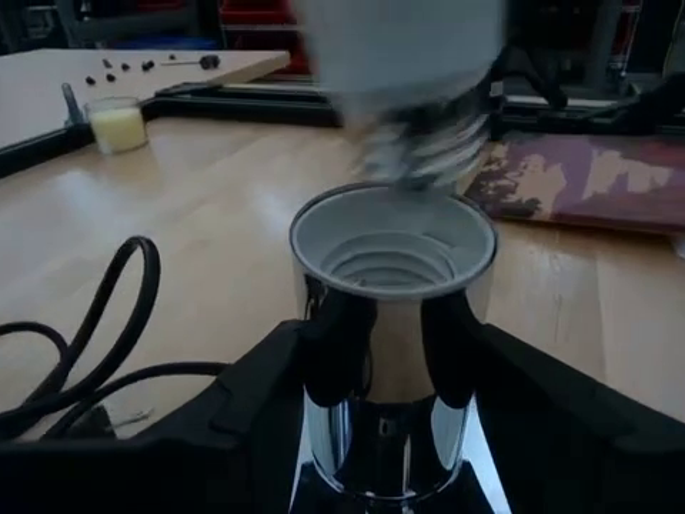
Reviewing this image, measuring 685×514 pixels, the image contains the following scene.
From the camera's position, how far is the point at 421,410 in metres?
0.095

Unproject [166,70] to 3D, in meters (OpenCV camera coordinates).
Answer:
(-0.315, -0.333, 0.825)

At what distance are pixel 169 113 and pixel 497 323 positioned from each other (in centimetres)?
49.5

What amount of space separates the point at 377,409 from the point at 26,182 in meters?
0.430

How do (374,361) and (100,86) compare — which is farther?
(100,86)

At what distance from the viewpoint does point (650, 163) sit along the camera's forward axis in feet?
1.059

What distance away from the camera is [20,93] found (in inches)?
27.92

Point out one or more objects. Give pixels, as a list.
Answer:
- socket (393, 271)

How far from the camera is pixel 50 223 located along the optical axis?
330mm

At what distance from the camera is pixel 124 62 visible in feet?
3.103

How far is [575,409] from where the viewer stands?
0.065m

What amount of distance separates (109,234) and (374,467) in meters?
0.272

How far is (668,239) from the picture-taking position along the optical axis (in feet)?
0.885

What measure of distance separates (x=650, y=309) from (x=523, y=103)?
0.294m

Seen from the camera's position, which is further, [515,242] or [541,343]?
[515,242]

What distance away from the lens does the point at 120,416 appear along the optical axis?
0.178 meters

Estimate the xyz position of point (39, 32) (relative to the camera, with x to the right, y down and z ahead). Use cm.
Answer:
(-173.5, -128.7, 263.7)

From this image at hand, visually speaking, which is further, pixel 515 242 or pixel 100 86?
pixel 100 86
